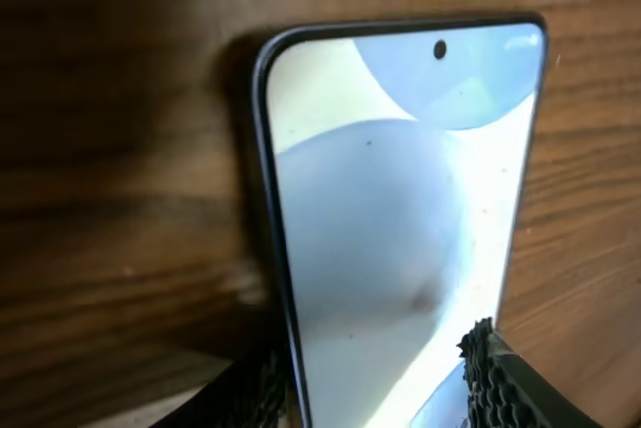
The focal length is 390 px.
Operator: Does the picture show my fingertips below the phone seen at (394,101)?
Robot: Yes.
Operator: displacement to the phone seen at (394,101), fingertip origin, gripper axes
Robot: Right: 7mm / up: 59mm / forward: 4mm.
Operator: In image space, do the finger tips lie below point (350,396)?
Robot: No.
